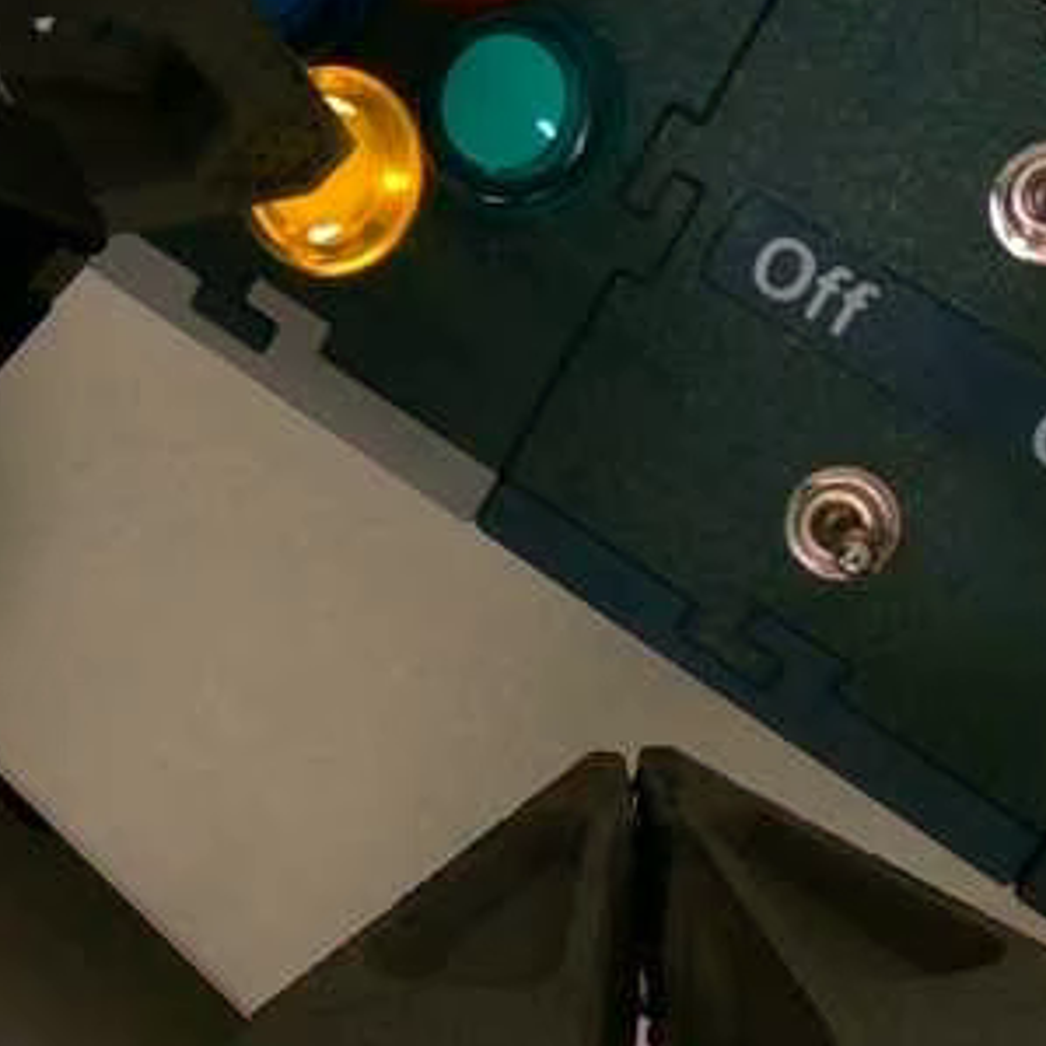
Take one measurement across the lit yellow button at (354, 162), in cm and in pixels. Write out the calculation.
Actual span ≈ 3.2 cm
Endpoints: (308, 277), (386, 86)
Span in the image = √((386 - 308)² + (277 - 86)²) = 206 px
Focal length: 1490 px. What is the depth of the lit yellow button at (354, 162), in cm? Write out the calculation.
Distance = focal length × actual span / span in the image = 1490 × 3.2 / 206 = 23.1 cm
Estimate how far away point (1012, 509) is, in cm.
21.1
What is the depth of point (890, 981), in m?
0.086
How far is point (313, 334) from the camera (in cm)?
24.4
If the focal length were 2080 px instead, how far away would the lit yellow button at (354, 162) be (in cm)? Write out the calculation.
Distance = focal length × actual span / span in the image = 2080 × 3.2 / 206 = 32.3 cm
